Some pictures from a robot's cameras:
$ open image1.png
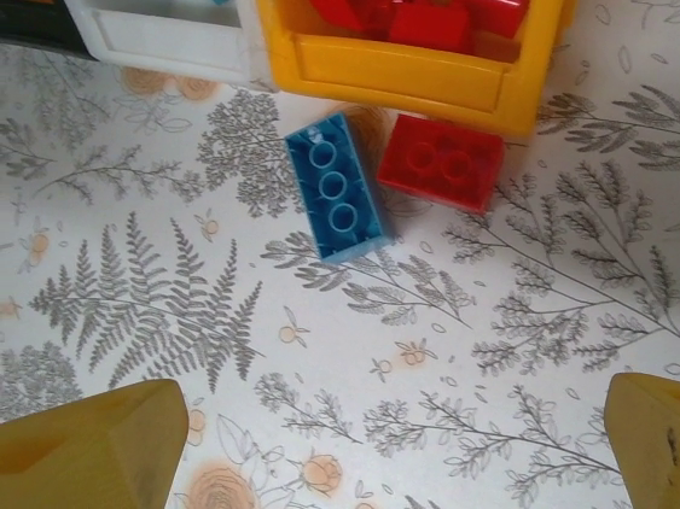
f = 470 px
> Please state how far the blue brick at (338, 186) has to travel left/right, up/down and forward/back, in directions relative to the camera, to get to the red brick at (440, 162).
Right by 4.6 cm, up by 0.9 cm, back by 1.7 cm.
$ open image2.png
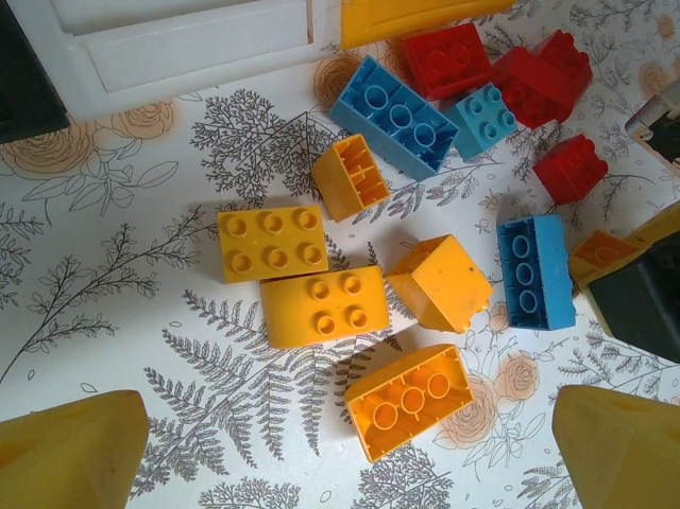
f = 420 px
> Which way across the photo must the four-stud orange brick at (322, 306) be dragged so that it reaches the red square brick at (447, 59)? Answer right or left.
Right.
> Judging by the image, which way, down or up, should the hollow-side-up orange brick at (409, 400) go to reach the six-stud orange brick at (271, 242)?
Up.
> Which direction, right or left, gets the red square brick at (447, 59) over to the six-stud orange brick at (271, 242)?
Left.
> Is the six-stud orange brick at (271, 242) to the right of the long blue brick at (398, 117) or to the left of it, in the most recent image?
Left.
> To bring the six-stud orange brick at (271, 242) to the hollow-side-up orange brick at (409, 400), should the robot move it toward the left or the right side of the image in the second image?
Right.
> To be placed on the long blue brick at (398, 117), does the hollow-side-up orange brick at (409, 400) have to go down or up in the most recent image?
Up.
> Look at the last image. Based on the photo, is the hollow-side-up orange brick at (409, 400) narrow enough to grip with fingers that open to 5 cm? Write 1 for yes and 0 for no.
1
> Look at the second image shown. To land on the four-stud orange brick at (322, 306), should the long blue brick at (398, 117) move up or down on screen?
Down.
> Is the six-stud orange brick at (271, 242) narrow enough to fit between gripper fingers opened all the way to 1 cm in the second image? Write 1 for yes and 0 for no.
0
